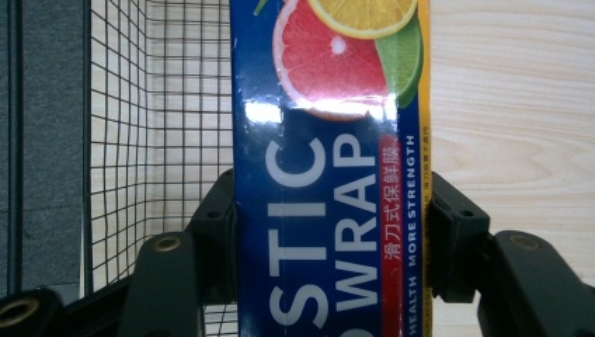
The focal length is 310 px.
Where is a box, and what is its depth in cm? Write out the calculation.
Location: (331, 63)
Opposite edges: (235, 169), (430, 167)
Span in pixels = sqrt((430 - 235)^2 + (169 - 167)^2) = 195 px
True span ≈ 4.8 cm
Distance = focal length * true span / span in pixels = 310 * 4.8 / 195 = 7.6 cm
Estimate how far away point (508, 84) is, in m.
0.252
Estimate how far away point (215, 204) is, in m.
0.075
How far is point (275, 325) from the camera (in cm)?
7.4
